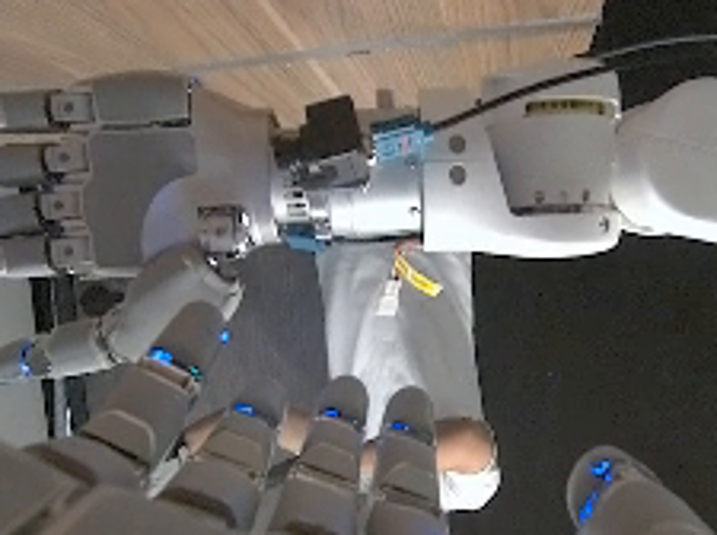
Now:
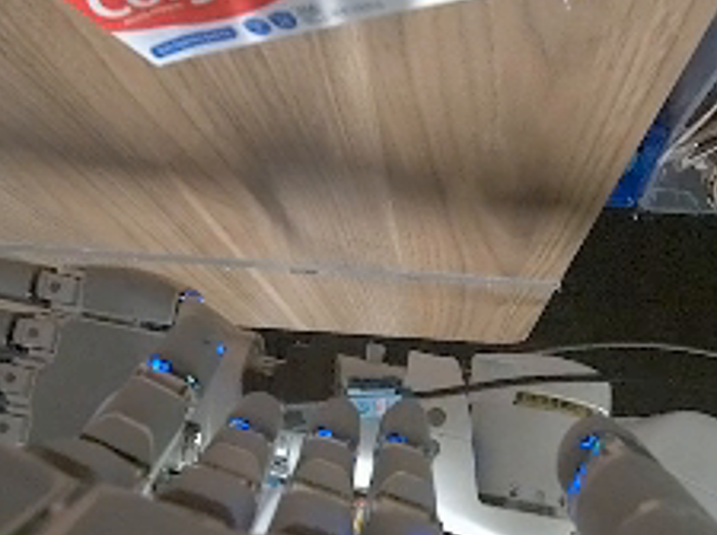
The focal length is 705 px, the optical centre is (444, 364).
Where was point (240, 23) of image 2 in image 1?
out of view
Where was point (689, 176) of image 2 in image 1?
out of view
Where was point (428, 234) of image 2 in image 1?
out of view
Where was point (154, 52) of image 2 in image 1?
out of view
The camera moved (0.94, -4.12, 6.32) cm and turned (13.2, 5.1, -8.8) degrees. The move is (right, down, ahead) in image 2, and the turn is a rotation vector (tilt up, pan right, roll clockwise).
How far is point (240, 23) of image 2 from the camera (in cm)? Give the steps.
In image 1: out of view, so can't triangulate
Estimated depth ≈ 17.7 cm
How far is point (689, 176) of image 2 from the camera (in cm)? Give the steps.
In image 1: out of view, so can't triangulate
Estimated depth ≈ 152.3 cm
